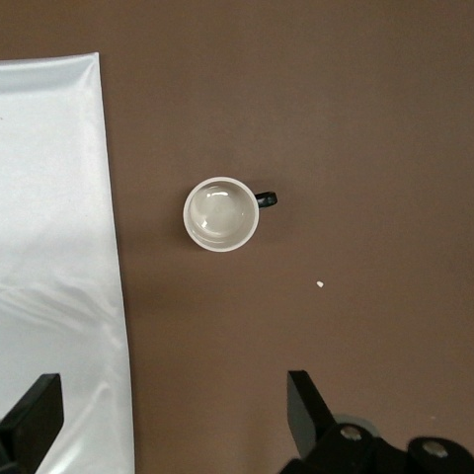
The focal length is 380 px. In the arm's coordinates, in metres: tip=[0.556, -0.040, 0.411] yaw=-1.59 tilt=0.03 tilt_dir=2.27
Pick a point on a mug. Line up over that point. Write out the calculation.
Mug: at (221, 211)
Going straight down, the gripper lands at: (196, 242)
Offset right in the image ≈ 0.036 m
Offset up in the image ≈ 0.045 m
Image right, in the arm's axes = (cos(yaw), sin(yaw)) = (cos(-1.59), sin(-1.59)) = (-0.019, -1.000)
Image up, in the arm's axes = (-sin(yaw), cos(yaw)) = (1.000, -0.019)
Move = offset right × image right + offset up × image up = 0.036 × (-0.019, -1.000) + 0.045 × (1.000, -0.019) = (0.044, -0.037) m
Target = tip + move = (0.556, -0.040) + (0.044, -0.037) = (0.600, -0.077) m
Length of the move = √(0.044² + (-0.037)²) = 0.057 m
Already lined up (within 0.02 m)? 0.057 ≥ 0.02, so no
